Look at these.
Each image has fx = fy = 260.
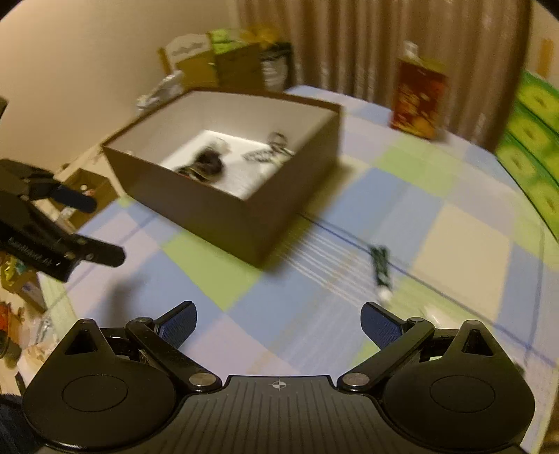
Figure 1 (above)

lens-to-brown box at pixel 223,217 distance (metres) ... 0.273
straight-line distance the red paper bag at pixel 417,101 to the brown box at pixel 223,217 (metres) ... 0.463
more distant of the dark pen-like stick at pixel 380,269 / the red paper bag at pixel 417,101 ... red paper bag
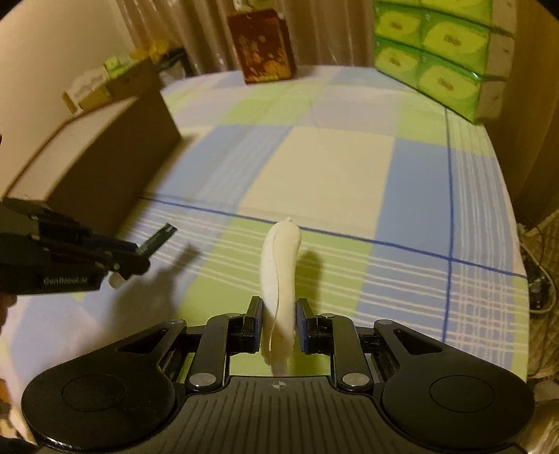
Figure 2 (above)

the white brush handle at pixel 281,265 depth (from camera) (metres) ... 0.152
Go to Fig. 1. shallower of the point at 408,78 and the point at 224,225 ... point at 224,225
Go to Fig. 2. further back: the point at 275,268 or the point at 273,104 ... point at 273,104
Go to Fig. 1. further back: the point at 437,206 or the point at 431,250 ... point at 437,206
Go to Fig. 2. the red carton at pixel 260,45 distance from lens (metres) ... 0.404
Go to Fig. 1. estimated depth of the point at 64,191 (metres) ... 0.199
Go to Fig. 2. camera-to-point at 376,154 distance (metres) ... 0.292
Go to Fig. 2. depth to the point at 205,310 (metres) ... 0.221
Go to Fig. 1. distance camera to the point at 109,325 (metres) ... 0.273
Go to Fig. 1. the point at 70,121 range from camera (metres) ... 1.060
